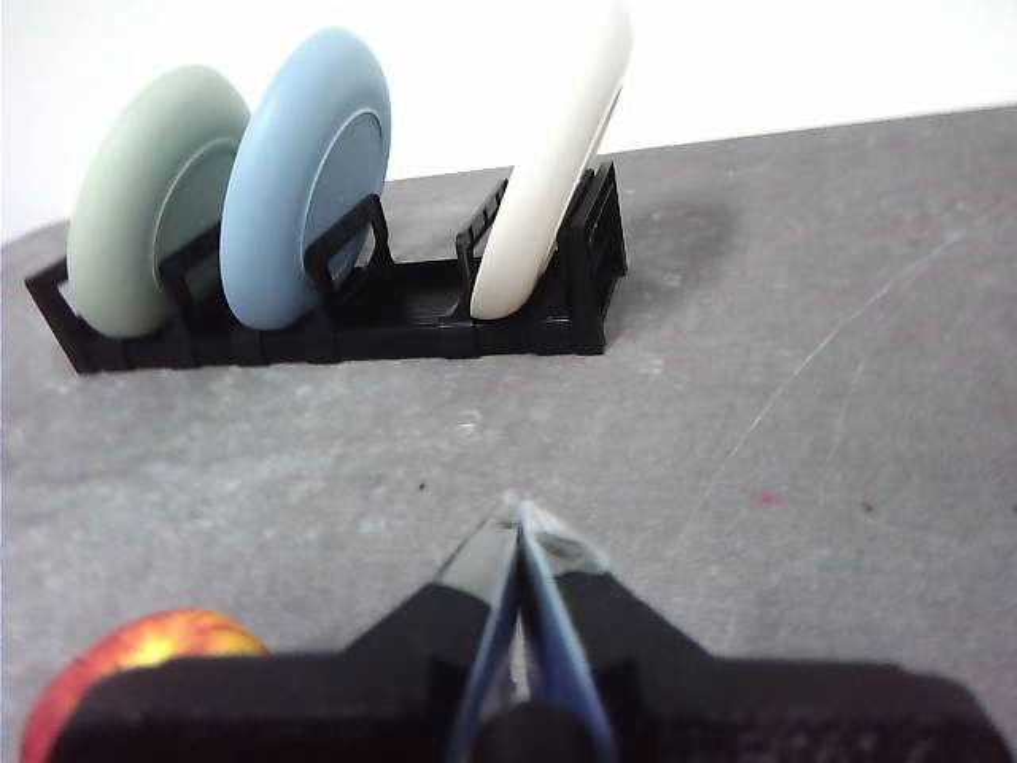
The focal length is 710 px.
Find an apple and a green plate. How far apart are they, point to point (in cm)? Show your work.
Apple: at (115, 649), depth: about 21.5 cm
Green plate: at (151, 199), depth: about 43.3 cm
Difference in the image plane: about 21.4 cm
Depth difference = 43.3 - 21.5 = 21.8 cm
Total distance = sqrt(difference in the image plane^2 + depth difference^2) = sqrt(21.4^2 + 21.8^2) = 30.5 cm
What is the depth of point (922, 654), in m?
0.230
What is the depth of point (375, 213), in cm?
52.8
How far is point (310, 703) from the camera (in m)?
0.053
